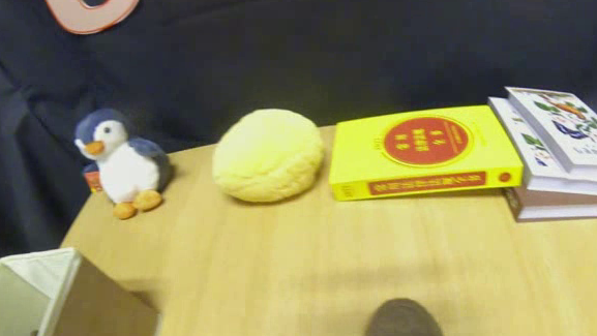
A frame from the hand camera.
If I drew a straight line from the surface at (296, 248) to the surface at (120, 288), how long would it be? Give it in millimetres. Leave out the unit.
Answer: 230
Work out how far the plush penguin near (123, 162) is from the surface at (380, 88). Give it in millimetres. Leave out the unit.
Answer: 502
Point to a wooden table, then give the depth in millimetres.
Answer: (564, 304), 267 mm
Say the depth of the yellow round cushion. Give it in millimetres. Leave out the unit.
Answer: 464
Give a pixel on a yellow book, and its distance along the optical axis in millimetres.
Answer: (420, 151), 466 mm
